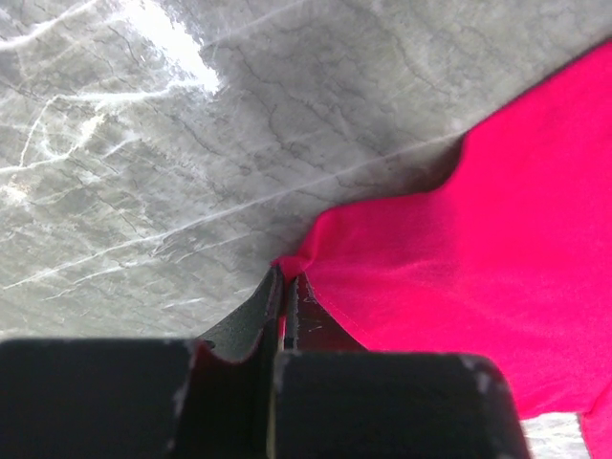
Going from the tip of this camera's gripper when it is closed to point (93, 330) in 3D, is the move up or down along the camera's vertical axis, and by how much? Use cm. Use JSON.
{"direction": "down", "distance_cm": 2.7}

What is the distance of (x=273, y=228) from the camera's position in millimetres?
138

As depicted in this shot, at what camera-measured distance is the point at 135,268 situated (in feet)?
0.48

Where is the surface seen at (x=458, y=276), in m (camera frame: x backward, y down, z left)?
(-0.150, 0.018, -0.062)

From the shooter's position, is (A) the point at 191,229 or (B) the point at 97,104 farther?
(A) the point at 191,229

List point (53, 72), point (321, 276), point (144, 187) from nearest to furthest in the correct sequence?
point (53, 72), point (144, 187), point (321, 276)

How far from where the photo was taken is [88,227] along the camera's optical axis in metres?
0.14

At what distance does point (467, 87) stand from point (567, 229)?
0.07 m

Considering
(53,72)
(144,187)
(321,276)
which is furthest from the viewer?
(321,276)

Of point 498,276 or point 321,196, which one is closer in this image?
point 321,196

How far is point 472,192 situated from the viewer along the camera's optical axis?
0.422ft

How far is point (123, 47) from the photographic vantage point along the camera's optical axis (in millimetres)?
100

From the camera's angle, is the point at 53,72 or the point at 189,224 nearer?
the point at 53,72

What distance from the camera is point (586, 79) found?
0.352 ft

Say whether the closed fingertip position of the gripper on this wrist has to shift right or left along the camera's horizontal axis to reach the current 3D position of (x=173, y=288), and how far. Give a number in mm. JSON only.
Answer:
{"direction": "left", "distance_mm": 48}

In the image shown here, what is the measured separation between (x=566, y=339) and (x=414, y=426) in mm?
198

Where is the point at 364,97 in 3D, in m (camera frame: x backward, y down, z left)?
(-0.110, -0.040, -0.018)

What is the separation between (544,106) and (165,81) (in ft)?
0.37

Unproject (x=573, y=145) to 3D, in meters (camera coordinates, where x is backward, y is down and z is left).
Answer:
(-0.119, -0.028, -0.086)

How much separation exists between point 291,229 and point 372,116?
50 millimetres

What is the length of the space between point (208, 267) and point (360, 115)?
8.1 centimetres

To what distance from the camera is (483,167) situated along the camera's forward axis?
0.12 meters

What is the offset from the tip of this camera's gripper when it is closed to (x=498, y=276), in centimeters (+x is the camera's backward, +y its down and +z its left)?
(-0.2, 0.1, -8.5)

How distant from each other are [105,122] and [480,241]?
0.14 metres

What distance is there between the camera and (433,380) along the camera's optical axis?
1.24 inches

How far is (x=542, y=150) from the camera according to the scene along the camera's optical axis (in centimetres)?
12.0

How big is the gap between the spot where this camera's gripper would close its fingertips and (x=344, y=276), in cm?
2.2
